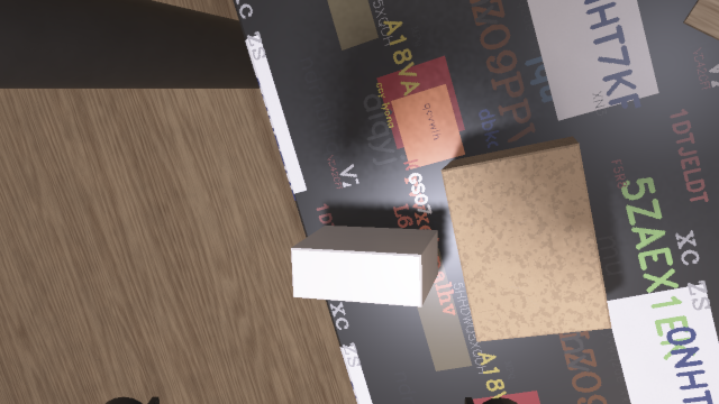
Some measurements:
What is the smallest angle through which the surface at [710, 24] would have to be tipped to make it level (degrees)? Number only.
0
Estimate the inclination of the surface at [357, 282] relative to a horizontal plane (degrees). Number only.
0
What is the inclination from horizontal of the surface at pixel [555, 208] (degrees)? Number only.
0
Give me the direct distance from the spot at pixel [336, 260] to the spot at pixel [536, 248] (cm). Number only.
8.0
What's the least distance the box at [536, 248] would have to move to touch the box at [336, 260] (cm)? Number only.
1.3
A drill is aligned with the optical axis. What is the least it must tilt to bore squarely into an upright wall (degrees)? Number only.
71
